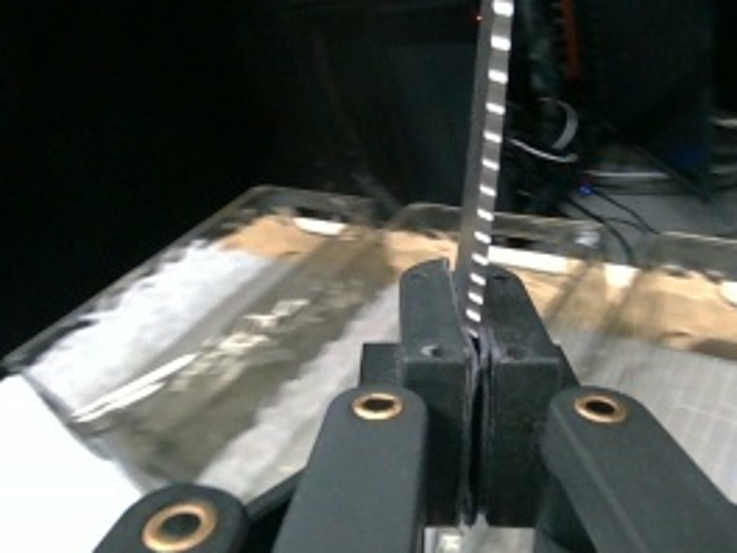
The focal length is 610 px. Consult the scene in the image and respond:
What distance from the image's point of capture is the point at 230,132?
1279 millimetres

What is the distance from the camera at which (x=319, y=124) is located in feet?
4.750

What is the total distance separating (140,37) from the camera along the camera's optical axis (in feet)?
3.662

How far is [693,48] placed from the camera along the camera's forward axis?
1.195 meters

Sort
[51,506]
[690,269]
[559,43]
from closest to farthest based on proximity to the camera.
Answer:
[690,269]
[51,506]
[559,43]

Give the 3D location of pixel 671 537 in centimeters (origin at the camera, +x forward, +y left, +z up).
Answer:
(5.0, -2.5, -2.2)

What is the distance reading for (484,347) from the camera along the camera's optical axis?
81mm

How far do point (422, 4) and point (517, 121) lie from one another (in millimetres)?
479

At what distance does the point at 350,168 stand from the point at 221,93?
0.370 metres

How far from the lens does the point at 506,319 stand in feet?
0.284

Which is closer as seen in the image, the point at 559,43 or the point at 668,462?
the point at 668,462

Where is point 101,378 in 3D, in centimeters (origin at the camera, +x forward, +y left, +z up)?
(50.6, 21.7, -8.3)

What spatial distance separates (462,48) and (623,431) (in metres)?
1.332

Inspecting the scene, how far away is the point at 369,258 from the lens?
0.497 metres

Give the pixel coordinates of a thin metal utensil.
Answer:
(484,138)

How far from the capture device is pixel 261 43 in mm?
1314

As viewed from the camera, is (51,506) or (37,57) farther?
(37,57)

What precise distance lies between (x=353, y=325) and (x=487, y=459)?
1.291ft
